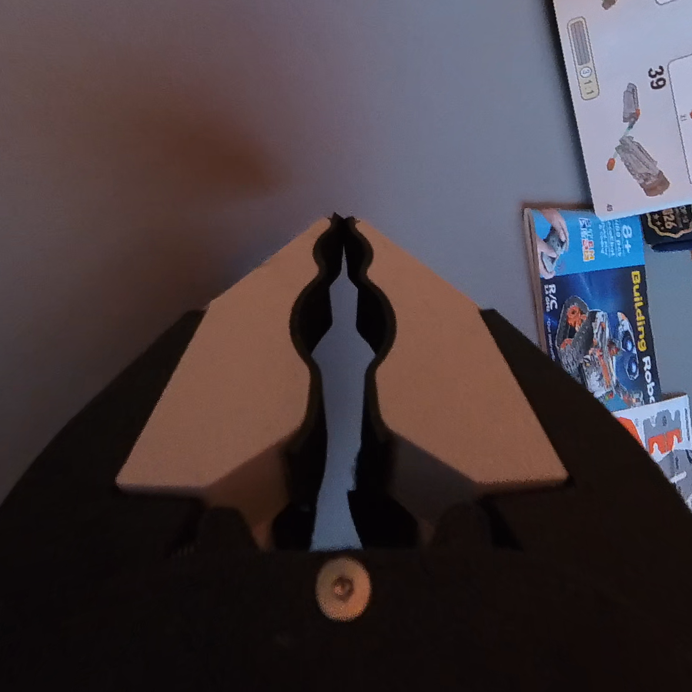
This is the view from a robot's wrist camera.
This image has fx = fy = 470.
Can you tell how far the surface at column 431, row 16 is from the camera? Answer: 19.6 cm
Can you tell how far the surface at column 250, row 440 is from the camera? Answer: 7.4 cm
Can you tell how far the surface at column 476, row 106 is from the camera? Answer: 21.6 cm
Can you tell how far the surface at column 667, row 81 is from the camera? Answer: 23.7 cm
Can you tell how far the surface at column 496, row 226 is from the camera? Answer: 22.6 cm
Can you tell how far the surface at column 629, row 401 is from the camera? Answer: 29.5 cm
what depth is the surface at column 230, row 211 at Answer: 14.7 cm
